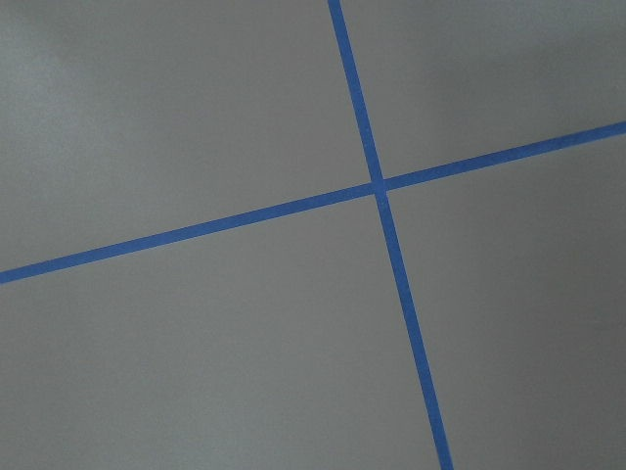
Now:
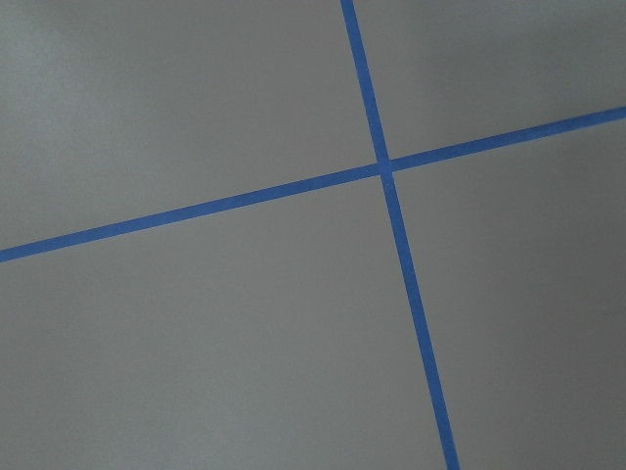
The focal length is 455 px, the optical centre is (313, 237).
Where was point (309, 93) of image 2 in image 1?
[304, 114]
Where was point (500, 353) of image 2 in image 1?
[496, 369]
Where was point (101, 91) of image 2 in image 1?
[100, 115]
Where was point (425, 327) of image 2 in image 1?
[422, 344]
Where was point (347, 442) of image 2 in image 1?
[346, 459]
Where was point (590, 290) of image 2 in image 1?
[584, 305]
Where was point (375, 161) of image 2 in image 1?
[369, 180]
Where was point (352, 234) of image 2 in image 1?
[348, 252]
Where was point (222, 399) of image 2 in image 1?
[221, 417]
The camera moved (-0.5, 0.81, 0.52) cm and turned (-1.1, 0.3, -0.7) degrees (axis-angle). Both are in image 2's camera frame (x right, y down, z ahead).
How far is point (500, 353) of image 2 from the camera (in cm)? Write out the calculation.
In image 1: (496, 369)
Lens distortion: small
Corrected for the turn = (496, 369) rotated by (1.1, -0.3, 0.7) degrees = (491, 362)
Disparity in x = 491 - 500 = -9 px, too small to triangulate
Estimated depth ~ 36.5 cm
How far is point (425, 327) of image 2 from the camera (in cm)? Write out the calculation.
In image 1: (422, 344)
Lens distortion: small
Corrected for the turn = (422, 344) rotated by (1.1, -0.3, 0.7) degrees = (418, 336)
Disparity in y = 336 - 327 = 9 px, too small to triangulate
Estimated depth ~ 36.8 cm
